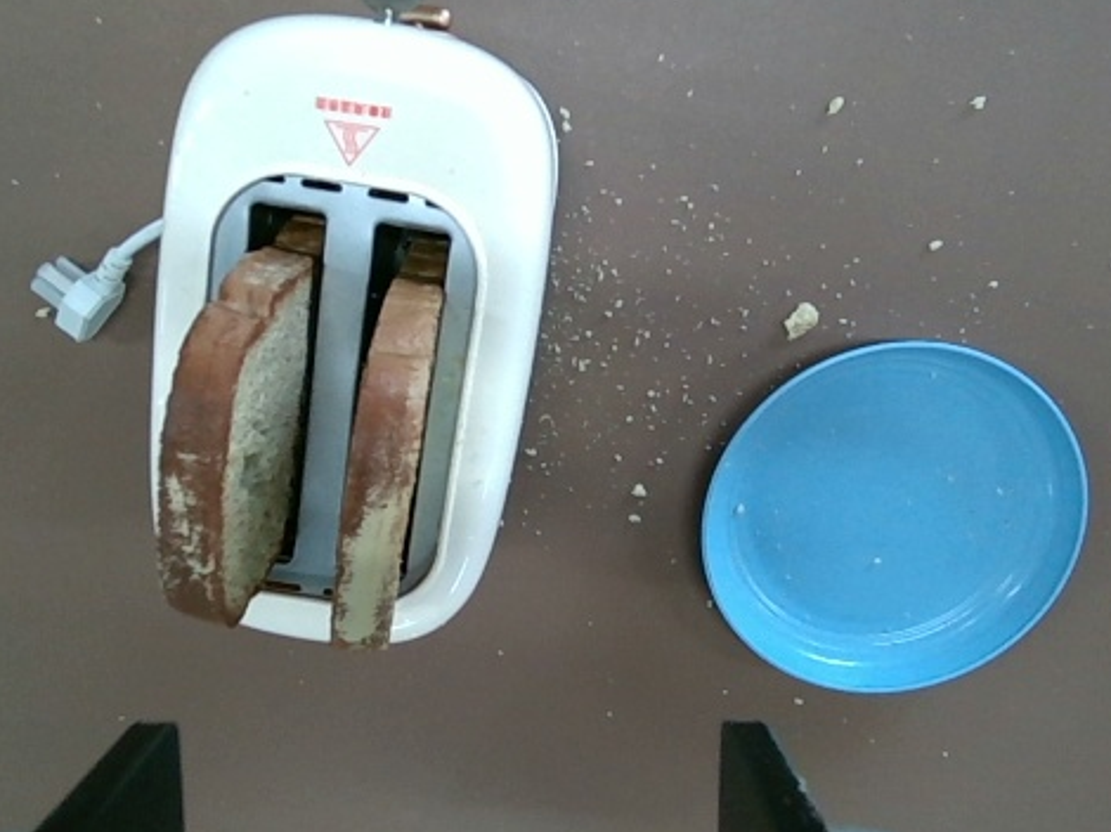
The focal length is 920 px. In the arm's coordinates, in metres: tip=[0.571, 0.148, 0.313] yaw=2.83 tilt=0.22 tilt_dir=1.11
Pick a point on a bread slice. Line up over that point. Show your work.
Bread slice: pixel (232, 431)
Spot straight below the gripper: (496, 433)
Gap right in the image ≈ -0.068 m
Gap up in the image ≈ 0.024 m
Image right, in the arm's axes = (cos(yaw), sin(yaw)) = (cos(2.83), sin(2.83)) = (-0.952, 0.307)
Image up, in the arm's axes = (-sin(yaw), cos(yaw)) = (-0.307, -0.952)
Move = gap right * image right + gap up * image up = -0.068 * (-0.952, 0.307) + 0.024 * (-0.307, -0.952) = (0.057, -0.044) m
Target = tip + move = (0.571, 0.148) + (0.057, -0.044) = (0.628, 0.104) m
Length of the move = sqrt(0.057^2 + (-0.044)^2) = 0.072 m
Already lined up (within 0.02 m)? 0.072 >= 0.02, so no
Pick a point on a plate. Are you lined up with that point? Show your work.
Plate: pixel (894, 514)
Spot straight below the gripper: (496, 433)
Gap right in the image ≈ 0.204 m
Gap up in the image ≈ -0.104 m
Image right, in the arm's axes = (cos(yaw), sin(yaw)) = (cos(2.83), sin(2.83)) = (-0.952, 0.307)
Image up, in the arm's axes = (-sin(yaw), cos(yaw)) = (-0.307, -0.952)
Move = gap right * image right + gap up * image up = 0.204 * (-0.952, 0.307) + (-0.104) * (-0.307, -0.952) = (-0.162, 0.162) m
Target = tip + move = (0.571, 0.148) + (-0.162, 0.162) = (0.409, 0.310) m
Length of the move = sqrt((-0.162)^2 + 0.162^2) = 0.229 m
Lined up (within 0.02 m)? 0.229 >= 0.02, so no
